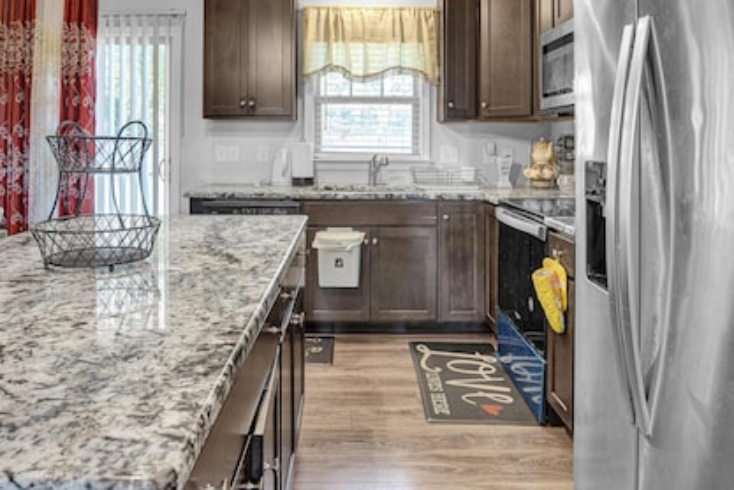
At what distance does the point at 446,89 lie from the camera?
4.12 metres

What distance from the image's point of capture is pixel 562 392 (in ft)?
8.05

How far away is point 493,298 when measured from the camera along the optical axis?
12.4 feet

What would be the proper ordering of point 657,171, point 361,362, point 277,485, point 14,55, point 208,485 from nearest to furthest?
1. point 208,485
2. point 657,171
3. point 277,485
4. point 361,362
5. point 14,55

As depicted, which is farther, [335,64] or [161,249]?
[335,64]

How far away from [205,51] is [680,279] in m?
3.55

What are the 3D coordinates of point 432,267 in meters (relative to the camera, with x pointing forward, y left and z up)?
(3.86, -0.39, -0.13)

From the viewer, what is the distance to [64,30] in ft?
13.7

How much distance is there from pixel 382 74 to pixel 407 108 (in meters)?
0.30

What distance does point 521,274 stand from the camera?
2.92 m

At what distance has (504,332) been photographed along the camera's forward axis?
3.24 m

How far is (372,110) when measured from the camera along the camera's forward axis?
14.7 feet

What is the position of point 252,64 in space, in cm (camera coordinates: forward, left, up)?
(404, 75, 118)

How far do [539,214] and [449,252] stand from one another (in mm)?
1167

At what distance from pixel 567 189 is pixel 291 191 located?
5.44 feet

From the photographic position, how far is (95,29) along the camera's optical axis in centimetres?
424

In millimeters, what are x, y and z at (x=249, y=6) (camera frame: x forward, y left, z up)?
(3982, 764, 1545)

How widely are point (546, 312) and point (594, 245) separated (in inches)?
37.4

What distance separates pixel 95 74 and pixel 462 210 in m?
2.66

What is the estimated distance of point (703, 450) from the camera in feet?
3.46

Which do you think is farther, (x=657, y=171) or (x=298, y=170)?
(x=298, y=170)

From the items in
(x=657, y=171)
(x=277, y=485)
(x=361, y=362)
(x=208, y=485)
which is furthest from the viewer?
(x=361, y=362)

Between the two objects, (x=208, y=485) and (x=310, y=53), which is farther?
(x=310, y=53)
